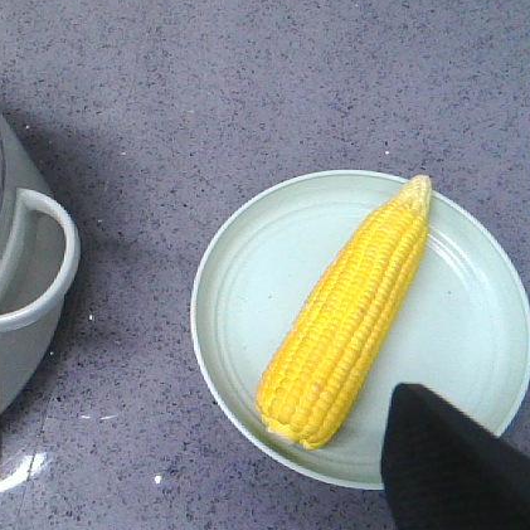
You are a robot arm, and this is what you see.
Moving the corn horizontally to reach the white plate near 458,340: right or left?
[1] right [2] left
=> 1
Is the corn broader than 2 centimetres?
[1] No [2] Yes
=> 2
